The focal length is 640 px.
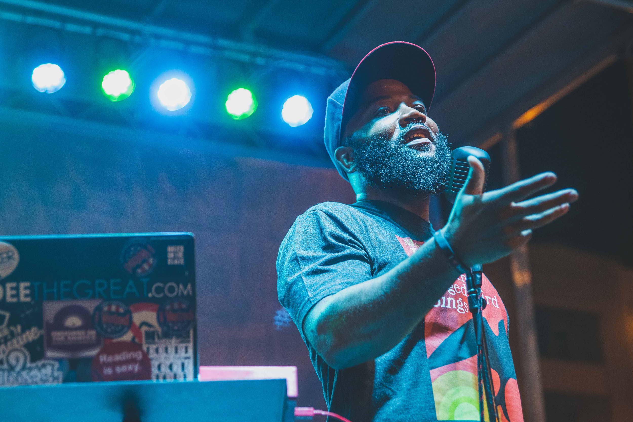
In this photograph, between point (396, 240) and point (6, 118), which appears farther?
point (6, 118)

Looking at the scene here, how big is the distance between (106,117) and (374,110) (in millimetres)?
2503

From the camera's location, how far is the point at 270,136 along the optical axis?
4398mm

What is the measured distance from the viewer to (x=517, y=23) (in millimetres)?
3799

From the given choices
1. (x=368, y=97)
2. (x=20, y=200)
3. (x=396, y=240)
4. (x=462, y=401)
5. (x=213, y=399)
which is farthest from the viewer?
(x=20, y=200)

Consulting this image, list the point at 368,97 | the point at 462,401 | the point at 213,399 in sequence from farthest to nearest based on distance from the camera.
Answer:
the point at 368,97 → the point at 462,401 → the point at 213,399

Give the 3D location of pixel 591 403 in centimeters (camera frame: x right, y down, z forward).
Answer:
(174, 122, 404)

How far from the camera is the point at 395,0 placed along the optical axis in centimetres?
367

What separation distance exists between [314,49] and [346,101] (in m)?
2.29

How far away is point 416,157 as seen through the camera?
1.81 m

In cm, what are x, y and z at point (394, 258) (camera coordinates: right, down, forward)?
(19, 11, 153)

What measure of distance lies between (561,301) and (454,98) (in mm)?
1528

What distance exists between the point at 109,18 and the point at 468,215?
3224 mm

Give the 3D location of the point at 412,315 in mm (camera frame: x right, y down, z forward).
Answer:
(176, 192, 1166)

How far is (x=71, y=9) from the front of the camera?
11.9 ft

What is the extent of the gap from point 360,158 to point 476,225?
912 millimetres

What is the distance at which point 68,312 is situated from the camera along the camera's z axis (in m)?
0.95

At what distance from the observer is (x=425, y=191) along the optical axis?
1.82 m

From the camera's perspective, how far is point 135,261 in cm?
98

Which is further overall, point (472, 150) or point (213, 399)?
point (472, 150)

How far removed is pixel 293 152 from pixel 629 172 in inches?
85.0

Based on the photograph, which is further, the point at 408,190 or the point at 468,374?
the point at 408,190

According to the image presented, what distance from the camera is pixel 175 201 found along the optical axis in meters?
4.03
